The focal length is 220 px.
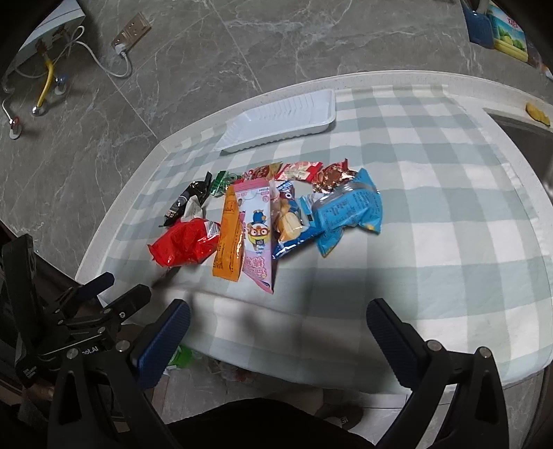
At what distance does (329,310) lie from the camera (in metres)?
0.173

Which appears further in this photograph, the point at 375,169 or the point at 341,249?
the point at 375,169

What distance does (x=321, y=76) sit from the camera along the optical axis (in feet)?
1.392

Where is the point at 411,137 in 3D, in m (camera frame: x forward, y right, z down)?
(0.277, 0.219, -0.146)

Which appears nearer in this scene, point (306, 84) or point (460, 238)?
point (460, 238)

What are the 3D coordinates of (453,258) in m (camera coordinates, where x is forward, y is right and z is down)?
(0.148, 0.167, 0.029)

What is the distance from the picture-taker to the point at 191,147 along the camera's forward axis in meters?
0.610

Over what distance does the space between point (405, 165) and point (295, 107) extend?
30.7cm

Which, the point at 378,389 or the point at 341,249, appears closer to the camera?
the point at 378,389

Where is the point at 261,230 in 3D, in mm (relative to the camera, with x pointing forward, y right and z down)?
(197, -14, 5)

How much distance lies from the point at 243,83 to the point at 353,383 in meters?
0.637

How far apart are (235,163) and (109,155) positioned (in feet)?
1.547

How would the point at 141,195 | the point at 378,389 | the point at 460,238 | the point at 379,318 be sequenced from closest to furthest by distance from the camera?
the point at 379,318 → the point at 378,389 → the point at 460,238 → the point at 141,195

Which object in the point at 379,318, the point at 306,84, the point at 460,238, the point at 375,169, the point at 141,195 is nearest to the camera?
the point at 379,318

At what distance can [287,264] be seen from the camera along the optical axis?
0.725 feet

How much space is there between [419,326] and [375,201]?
0.126m

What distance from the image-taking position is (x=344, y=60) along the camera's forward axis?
37.1 cm

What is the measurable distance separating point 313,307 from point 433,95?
1.497 feet

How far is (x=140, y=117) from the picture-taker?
1.971ft

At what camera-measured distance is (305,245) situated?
0.738ft

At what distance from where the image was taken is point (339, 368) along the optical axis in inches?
5.42

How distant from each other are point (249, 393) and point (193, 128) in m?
1.150

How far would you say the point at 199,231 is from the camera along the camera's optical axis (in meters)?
0.263
